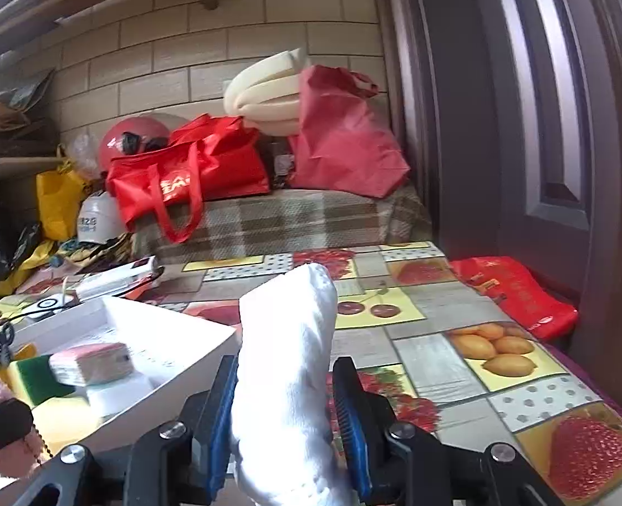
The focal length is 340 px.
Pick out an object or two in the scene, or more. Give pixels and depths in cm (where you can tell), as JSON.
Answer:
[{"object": "door", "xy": [595, 123]}, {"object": "table", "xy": [484, 378], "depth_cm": 25.8}, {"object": "rolled white sock", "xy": [290, 389], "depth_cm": 8.4}, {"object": "tray", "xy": [179, 345], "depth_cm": 34.0}]

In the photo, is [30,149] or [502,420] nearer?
[502,420]

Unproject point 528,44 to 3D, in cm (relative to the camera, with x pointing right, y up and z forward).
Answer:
(48.6, 46.6, 53.7)

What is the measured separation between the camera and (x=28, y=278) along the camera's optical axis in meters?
0.82

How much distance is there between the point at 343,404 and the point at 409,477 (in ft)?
0.11

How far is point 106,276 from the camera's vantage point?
0.50 meters

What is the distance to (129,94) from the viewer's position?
3.263 feet

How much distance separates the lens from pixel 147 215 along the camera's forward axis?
773mm

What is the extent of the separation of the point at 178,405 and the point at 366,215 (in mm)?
605

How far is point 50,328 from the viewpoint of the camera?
1.088 ft

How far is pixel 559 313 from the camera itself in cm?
52.4

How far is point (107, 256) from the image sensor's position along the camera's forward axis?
0.82 m

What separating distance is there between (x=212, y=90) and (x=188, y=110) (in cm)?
10.6

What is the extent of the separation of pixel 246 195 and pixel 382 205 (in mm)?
318

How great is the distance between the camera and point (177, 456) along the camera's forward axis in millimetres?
66

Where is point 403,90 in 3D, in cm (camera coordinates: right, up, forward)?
(26.1, 45.1, 85.0)

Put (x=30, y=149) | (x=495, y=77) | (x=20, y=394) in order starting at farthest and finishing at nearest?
(x=30, y=149), (x=495, y=77), (x=20, y=394)

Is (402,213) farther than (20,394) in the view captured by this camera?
Yes
